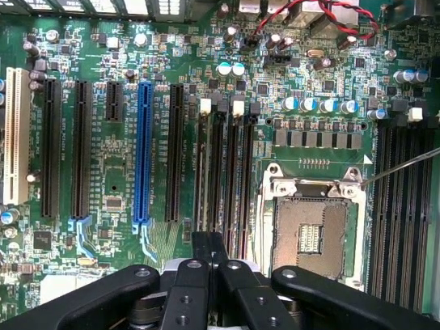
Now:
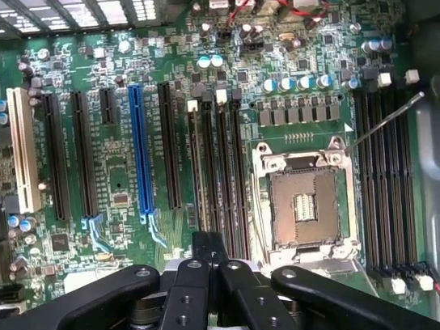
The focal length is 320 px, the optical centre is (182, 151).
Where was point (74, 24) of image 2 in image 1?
[89, 8]
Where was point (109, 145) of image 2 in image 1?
[110, 144]
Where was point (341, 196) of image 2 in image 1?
[350, 232]
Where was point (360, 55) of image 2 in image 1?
[391, 84]
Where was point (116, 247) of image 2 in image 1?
[102, 254]
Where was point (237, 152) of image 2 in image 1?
[246, 170]
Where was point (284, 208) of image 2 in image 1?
[287, 236]
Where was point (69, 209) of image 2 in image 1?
[57, 205]
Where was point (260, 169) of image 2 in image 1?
[267, 191]
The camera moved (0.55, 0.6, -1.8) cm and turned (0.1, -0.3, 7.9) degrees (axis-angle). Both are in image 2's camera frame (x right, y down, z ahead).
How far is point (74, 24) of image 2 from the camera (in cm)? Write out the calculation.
Match in image 1: (89, 8)
Lens distortion: small
With the camera's turn undone = (89, 8) rotated by (-0.1, 0.3, -7.9) degrees = (72, 23)
Disparity in x = 72 - 74 = -2 px, too small to triangulate
Estimated depth ~ 21.7 cm
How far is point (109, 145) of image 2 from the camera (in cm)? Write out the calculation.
Match in image 1: (110, 144)
Lens distortion: small
With the camera's turn undone = (110, 144) rotated by (-0.1, 0.3, -7.9) degrees = (112, 154)
Disparity in y = 154 - 145 = 9 px, too small to triangulate
Estimated depth ~ 23.3 cm
